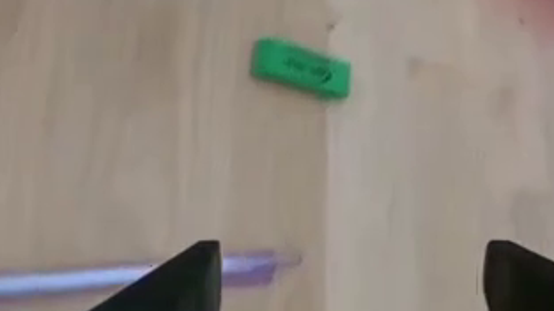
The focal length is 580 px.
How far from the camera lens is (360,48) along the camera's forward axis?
0.30m

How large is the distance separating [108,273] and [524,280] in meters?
0.16

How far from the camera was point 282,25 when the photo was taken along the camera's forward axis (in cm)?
28.5

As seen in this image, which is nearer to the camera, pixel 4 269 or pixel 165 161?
pixel 4 269

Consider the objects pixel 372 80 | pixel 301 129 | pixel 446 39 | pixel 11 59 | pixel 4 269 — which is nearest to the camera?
pixel 4 269

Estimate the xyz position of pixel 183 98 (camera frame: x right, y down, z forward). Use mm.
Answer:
(-41, -25, 252)

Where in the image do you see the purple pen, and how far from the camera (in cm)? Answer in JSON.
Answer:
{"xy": [91, 278], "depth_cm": 20.9}

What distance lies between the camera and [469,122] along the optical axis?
1.014ft

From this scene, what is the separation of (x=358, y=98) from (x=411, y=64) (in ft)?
0.14

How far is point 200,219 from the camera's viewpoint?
0.24 m

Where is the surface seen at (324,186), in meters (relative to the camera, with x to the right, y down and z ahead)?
(0.022, 0.014, 0.263)

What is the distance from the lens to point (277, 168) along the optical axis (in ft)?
0.84

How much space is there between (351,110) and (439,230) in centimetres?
7.3

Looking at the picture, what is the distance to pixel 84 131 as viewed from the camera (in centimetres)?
23.1

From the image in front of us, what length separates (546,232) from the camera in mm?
303

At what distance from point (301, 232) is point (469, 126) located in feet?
0.40

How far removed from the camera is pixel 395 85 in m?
0.30
